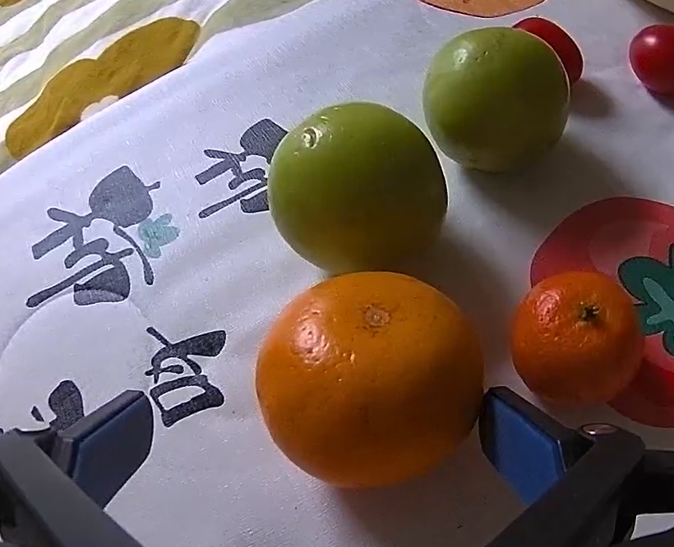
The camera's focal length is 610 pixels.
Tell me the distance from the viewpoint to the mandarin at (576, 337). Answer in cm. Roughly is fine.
15 centimetres

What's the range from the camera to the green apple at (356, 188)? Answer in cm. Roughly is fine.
18 centimetres

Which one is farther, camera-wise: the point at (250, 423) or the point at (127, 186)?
The point at (127, 186)

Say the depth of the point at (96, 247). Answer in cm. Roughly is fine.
24 centimetres

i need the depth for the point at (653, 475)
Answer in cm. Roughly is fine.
9 centimetres

